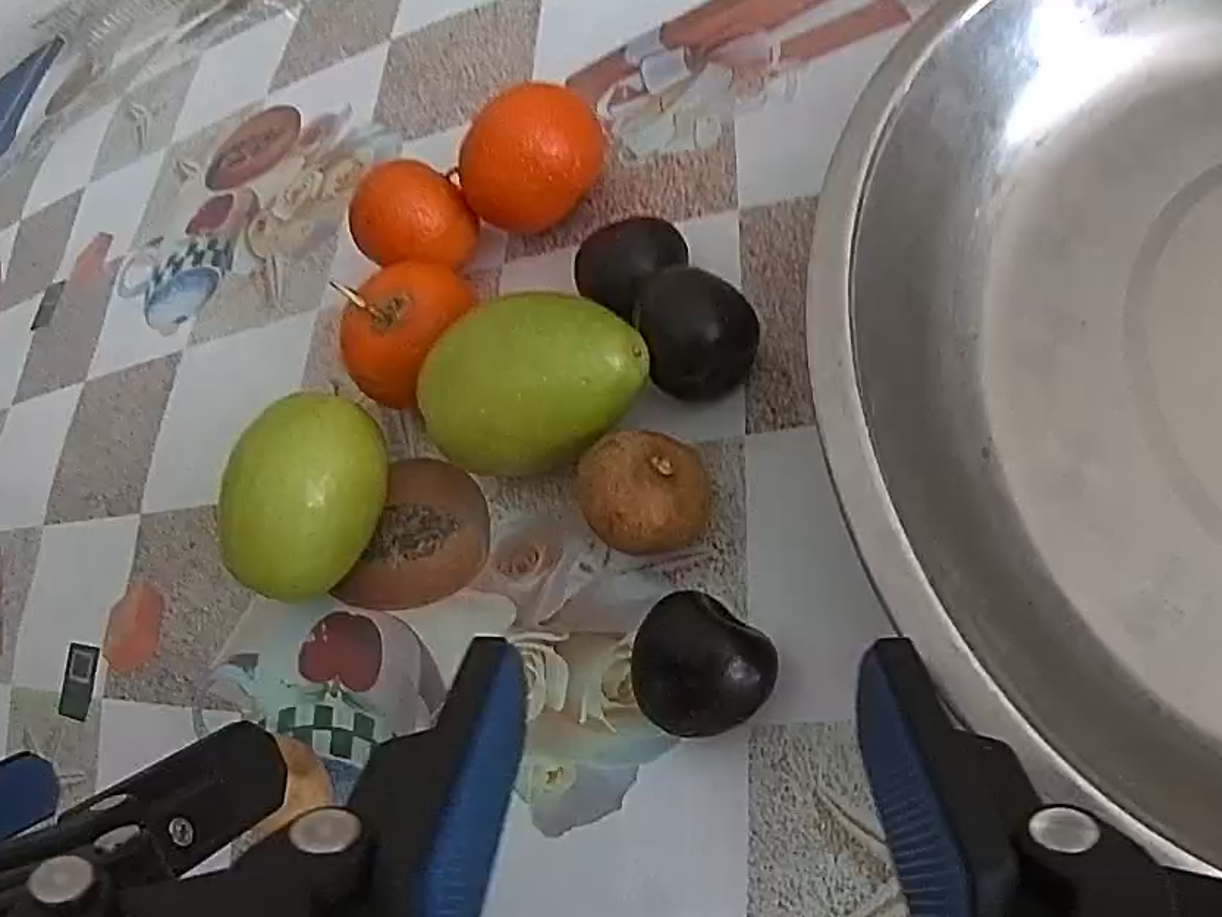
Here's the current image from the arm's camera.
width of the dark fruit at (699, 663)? ~2.5 cm.
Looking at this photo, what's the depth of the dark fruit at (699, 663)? ~15.2 cm.
